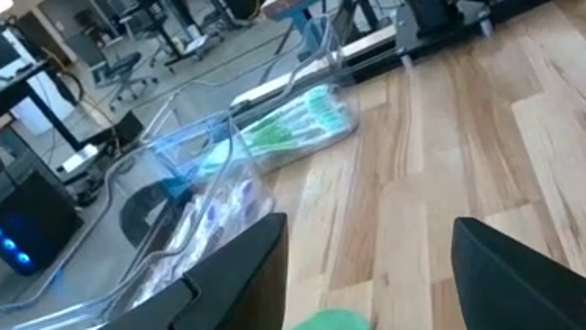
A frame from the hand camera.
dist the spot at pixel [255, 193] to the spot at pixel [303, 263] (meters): 0.124
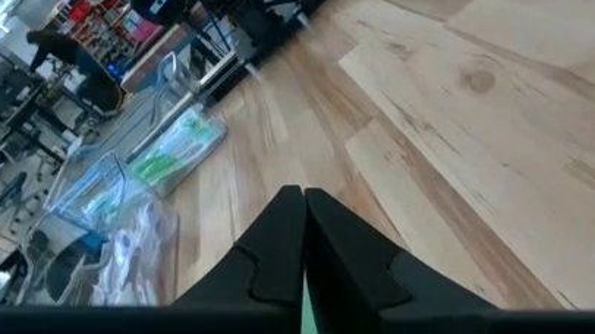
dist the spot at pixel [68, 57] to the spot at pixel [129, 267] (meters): 4.878
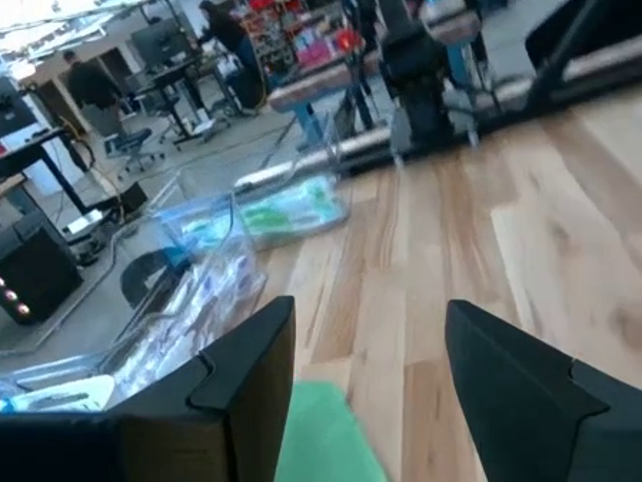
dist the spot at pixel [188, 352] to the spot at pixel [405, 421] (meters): 0.225
